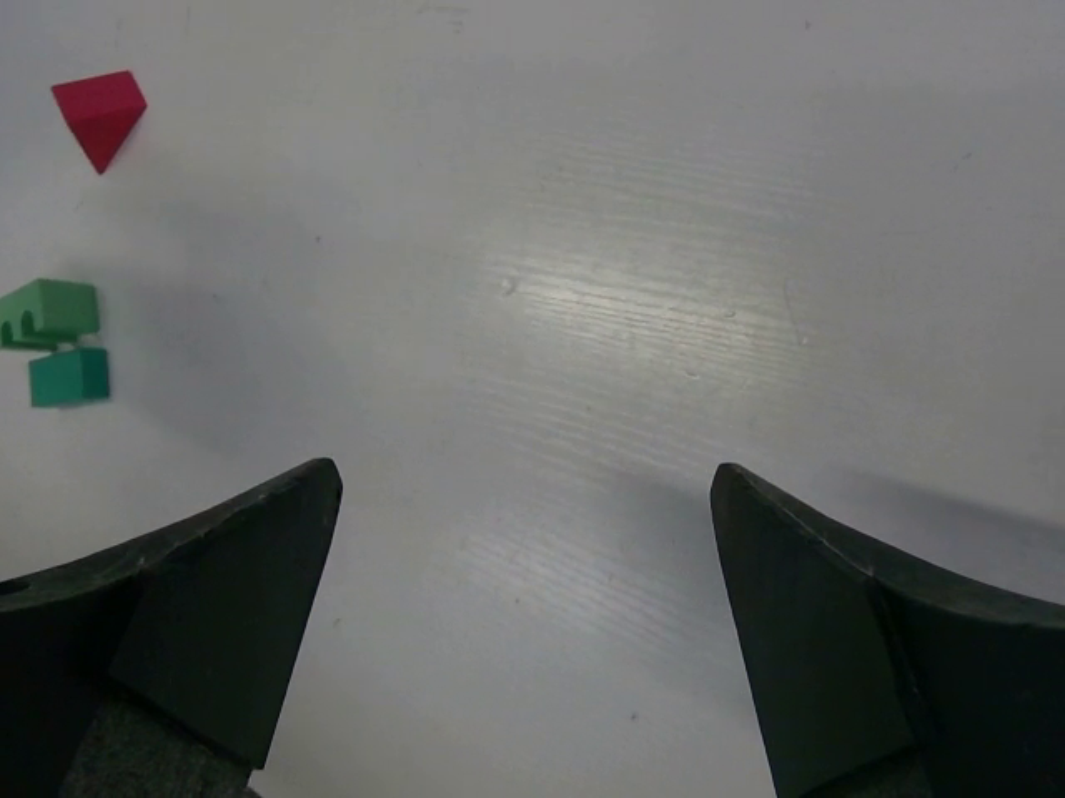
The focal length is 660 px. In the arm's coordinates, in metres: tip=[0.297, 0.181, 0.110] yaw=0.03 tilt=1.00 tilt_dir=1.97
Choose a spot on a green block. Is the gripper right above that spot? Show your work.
Green block: at (64, 378)
Spot straight below the gripper: (663, 456)
Gap right in the picture: about -0.358 m
Gap up in the picture: about 0.038 m
Picture right, in the arm's axes = (cos(yaw), sin(yaw)) = (cos(0.03), sin(0.03)) = (1.000, 0.030)
Picture up, in the arm's axes = (-sin(yaw), cos(yaw)) = (-0.030, 1.000)
Move = gap right * picture right + gap up * picture up = -0.358 * (1.000, 0.030) + 0.038 * (-0.030, 1.000) = (-0.359, 0.027) m
Target = tip + move = (0.297, 0.181) + (-0.359, 0.027) = (-0.062, 0.208) m
Distance to move = sqrt((-0.359)^2 + 0.027^2) = 0.360 m
Lined up (within 0.02 m)? 0.360 >= 0.02, so no
